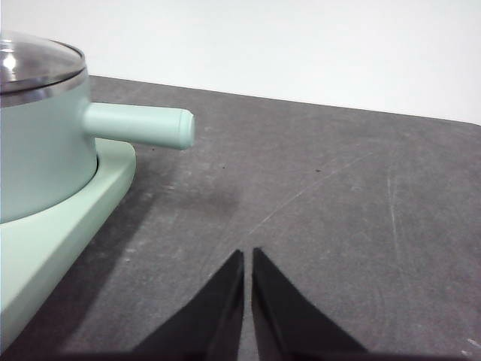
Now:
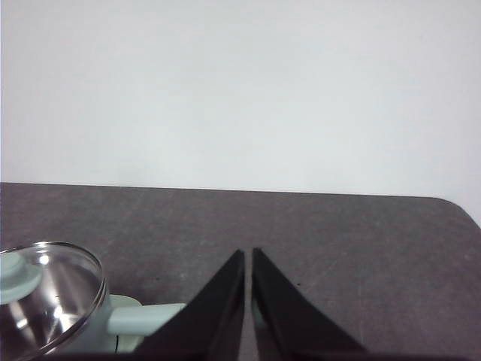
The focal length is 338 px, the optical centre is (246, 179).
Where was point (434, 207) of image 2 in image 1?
[469, 129]
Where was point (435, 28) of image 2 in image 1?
out of view
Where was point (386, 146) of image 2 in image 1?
[425, 52]
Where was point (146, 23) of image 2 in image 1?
out of view
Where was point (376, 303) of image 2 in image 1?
[408, 194]
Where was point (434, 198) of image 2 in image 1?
[469, 123]
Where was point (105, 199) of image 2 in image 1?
[99, 85]
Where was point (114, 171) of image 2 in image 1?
[112, 60]
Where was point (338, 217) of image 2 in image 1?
[362, 126]
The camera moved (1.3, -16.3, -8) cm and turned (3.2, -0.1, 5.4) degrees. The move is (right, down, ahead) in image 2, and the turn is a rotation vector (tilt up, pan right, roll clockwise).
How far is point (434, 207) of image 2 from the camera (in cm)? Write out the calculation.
Match in image 1: (469, 129)
Lens distortion: small
With the camera's turn undone = (469, 129) rotated by (-3.2, 0.1, -5.4) degrees = (463, 128)
Shift in y = 128 - 207 = -79 px
Pixels from centre = 128 - 179 = -51 px
Depth = (focal length * move down - pixels from centre * move ahead) / shift = (338 * (-16.3) - (-51) * (-8)) / (-79) = (-5509.4 - 408) / (-79) = -5917.4 / (-79) = 74.9 cm
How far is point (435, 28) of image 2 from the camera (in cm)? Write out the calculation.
Match in image 1: out of view, so can't triangulate
Depth ~ 62.9 cm
